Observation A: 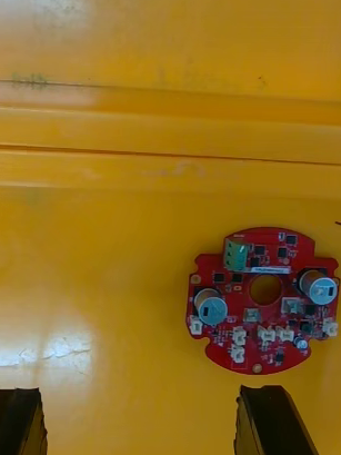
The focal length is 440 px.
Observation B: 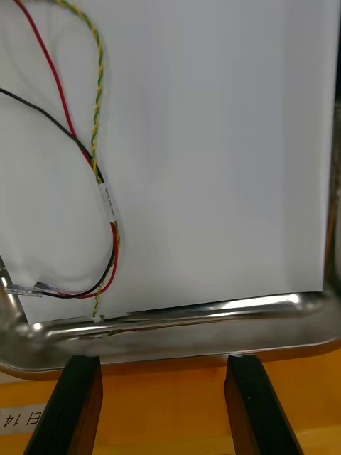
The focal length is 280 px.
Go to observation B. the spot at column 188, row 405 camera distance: 0.181 meters
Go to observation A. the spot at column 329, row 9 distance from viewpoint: 0.216 meters
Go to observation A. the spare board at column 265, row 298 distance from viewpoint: 0.269 meters
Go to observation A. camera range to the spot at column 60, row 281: 0.256 meters
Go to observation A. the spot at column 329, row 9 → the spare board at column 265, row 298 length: 0.162 meters
